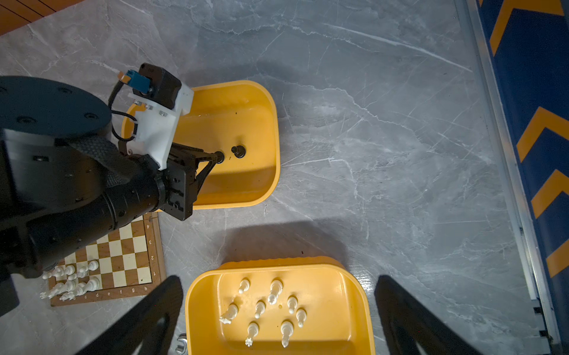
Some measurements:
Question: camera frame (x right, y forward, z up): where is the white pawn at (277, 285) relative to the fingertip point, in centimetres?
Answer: (0.0, 21.8, -11.6)

